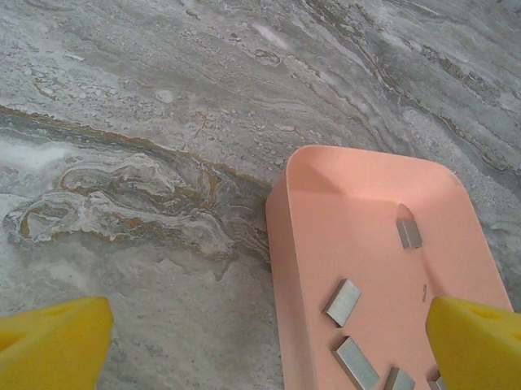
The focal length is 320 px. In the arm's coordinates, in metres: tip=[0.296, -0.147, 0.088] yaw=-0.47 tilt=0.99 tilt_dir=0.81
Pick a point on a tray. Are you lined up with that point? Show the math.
Tray: at (358, 203)
Where the gripper would land, going straight down: (208, 333)
Offset right in the image ≈ 0.097 m
Offset up in the image ≈ 0.086 m
Image right, in the arm's axes = (cos(yaw), sin(yaw)) = (cos(-0.47), sin(-0.47)) = (0.892, -0.453)
Image up, in the arm's axes = (-sin(yaw), cos(yaw)) = (0.453, 0.892)
Move = offset right * image right + offset up * image up = 0.097 * (0.892, -0.453) + 0.086 * (0.453, 0.892) = (0.125, 0.033) m
Goal = tip + move = (0.296, -0.147) + (0.125, 0.033) = (0.421, -0.114) m
Distance to move = sqrt(0.125^2 + 0.033^2) = 0.129 m
Lined up (within 0.02 m)? 0.129 >= 0.02, so no
